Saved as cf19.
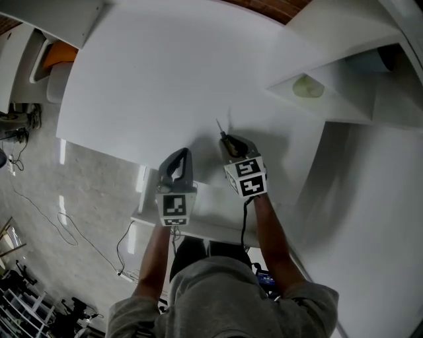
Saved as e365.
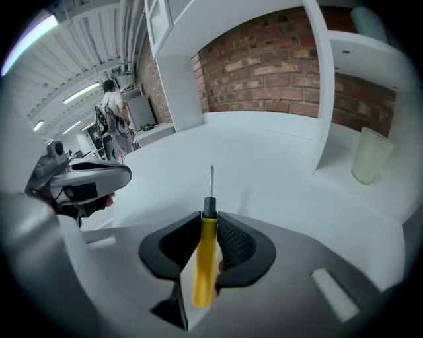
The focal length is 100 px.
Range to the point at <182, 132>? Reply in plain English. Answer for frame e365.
I'd estimate 641 mm.
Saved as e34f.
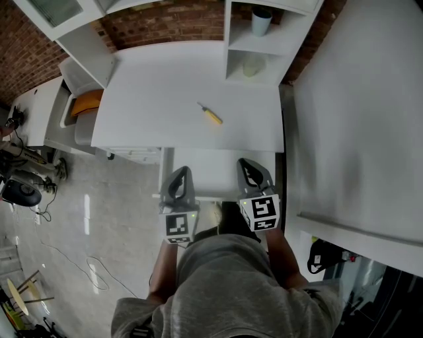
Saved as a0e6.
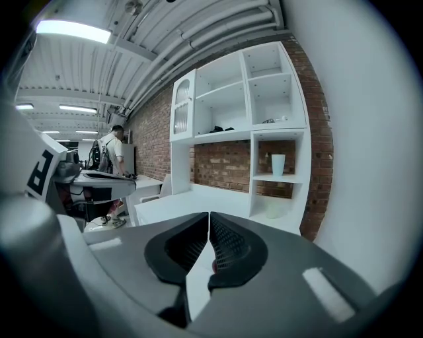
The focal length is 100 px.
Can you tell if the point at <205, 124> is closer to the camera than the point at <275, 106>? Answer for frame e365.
No
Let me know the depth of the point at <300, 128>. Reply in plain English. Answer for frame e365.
Close to 284 mm.
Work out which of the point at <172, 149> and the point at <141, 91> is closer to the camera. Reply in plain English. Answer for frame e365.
The point at <172, 149> is the nearer one.
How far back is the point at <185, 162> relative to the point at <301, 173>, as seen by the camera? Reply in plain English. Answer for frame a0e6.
Looks like 622 mm.
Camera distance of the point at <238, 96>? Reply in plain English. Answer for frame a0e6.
Depth: 649 mm.
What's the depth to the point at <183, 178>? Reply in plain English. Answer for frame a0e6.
Somewhere near 1030 mm.
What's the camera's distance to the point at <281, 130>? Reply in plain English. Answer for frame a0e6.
It's 422 mm away.
